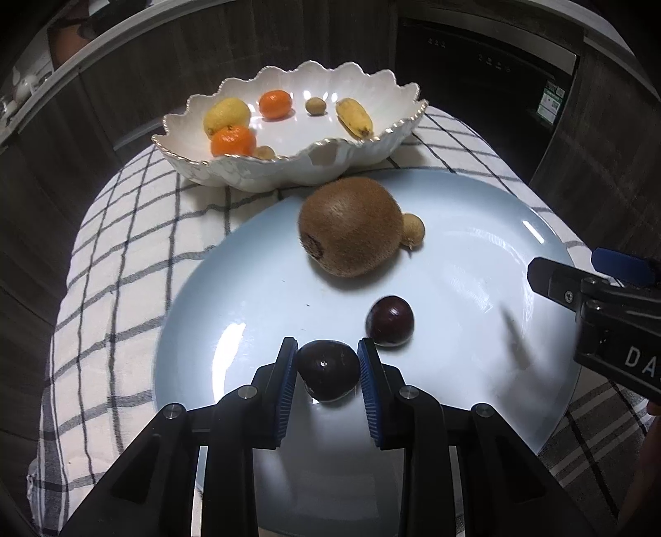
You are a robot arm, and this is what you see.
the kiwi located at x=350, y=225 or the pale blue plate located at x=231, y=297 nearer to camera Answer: The kiwi, it seems.
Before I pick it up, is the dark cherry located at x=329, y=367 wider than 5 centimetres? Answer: nope
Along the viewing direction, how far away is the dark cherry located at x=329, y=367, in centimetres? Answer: The depth is 10.2 centimetres.
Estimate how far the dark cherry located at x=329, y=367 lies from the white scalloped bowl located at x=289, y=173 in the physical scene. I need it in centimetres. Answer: Best guess: 12.8 centimetres.
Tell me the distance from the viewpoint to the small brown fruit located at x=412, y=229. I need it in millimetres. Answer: Roughly 160 millimetres from the viewpoint.
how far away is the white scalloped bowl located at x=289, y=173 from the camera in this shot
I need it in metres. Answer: Around 0.163 metres.
